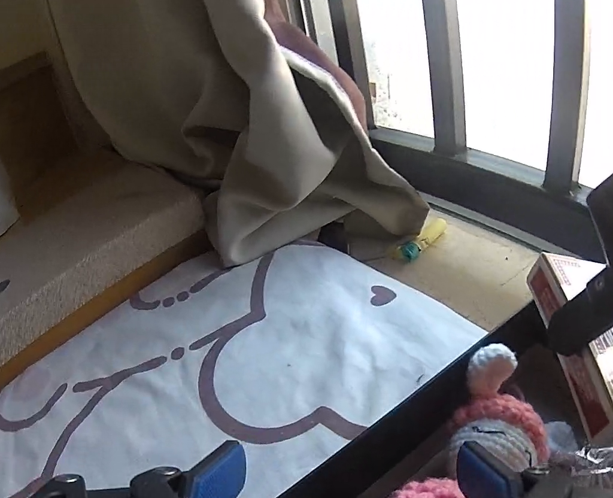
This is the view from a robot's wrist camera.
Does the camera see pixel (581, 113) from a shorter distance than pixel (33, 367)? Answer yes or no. yes
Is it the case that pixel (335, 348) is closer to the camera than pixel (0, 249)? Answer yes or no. yes
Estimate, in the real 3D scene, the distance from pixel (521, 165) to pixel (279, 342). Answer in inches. I'd say 10.9 in.
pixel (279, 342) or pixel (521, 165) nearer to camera Pixel (279, 342), I think.
